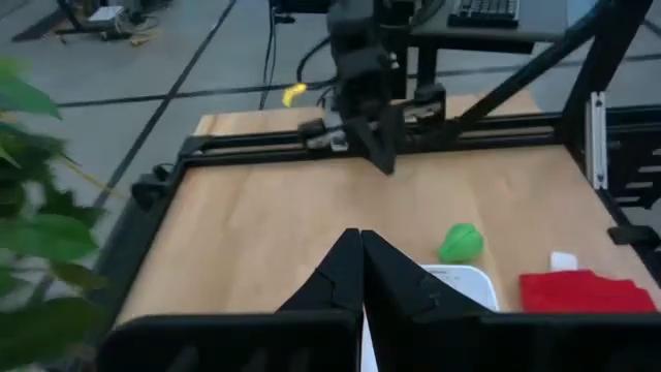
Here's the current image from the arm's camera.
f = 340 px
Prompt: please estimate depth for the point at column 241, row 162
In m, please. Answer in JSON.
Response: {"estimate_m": 0.667}

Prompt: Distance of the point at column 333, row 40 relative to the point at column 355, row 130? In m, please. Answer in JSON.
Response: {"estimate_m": 0.124}

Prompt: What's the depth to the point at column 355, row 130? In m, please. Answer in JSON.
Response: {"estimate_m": 0.387}

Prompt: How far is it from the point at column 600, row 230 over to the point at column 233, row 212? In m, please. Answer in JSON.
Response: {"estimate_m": 0.568}

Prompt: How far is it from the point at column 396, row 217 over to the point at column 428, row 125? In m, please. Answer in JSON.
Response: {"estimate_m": 0.221}

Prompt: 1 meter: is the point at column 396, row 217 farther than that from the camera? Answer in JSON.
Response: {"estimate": false}

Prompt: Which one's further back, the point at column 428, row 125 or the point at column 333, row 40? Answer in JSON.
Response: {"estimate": "point at column 428, row 125"}

